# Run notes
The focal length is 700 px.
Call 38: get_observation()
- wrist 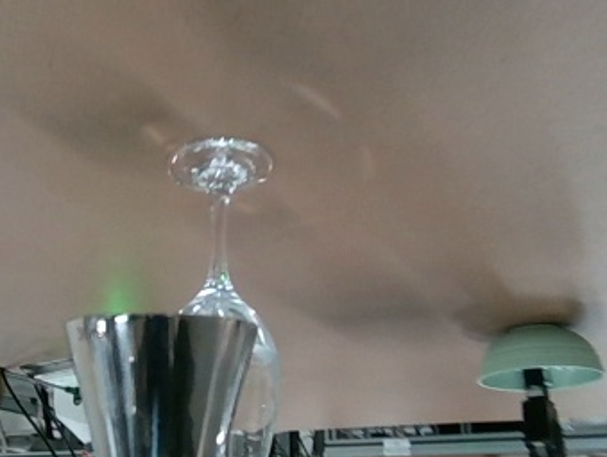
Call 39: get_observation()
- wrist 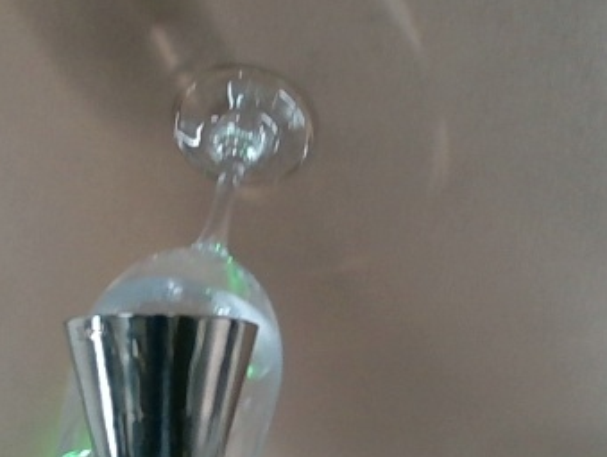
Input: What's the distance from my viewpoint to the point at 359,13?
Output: ~0.303 meters
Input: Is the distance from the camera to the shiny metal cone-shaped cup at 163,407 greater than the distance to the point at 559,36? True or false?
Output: false
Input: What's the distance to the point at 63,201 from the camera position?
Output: ~0.399 meters
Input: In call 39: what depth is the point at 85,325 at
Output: ~0.125 meters
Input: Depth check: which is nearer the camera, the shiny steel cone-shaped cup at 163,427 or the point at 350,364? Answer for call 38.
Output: the shiny steel cone-shaped cup at 163,427
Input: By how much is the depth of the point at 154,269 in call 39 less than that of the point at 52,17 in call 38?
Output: 0.087 meters
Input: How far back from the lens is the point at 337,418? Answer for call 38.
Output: ~1.435 meters
